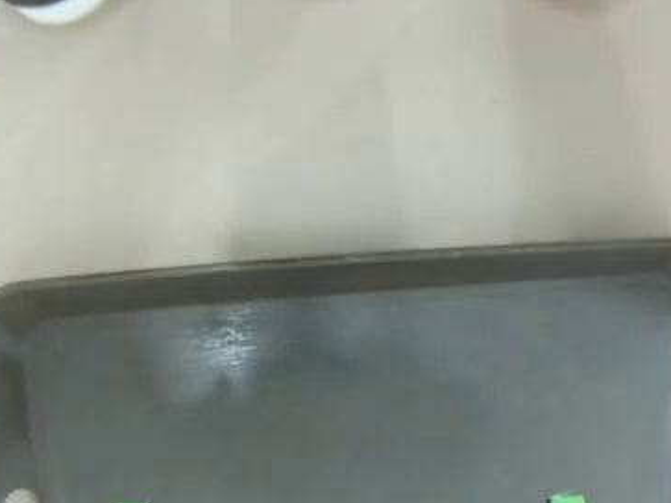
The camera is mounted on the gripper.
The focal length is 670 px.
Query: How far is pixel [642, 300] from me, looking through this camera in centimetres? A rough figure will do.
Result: 34
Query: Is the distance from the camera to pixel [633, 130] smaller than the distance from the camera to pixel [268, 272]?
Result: nope
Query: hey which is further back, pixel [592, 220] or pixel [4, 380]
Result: pixel [592, 220]
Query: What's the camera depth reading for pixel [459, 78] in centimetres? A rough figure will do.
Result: 33
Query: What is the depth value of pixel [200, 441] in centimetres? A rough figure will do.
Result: 31
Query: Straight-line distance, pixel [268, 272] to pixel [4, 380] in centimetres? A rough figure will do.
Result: 14
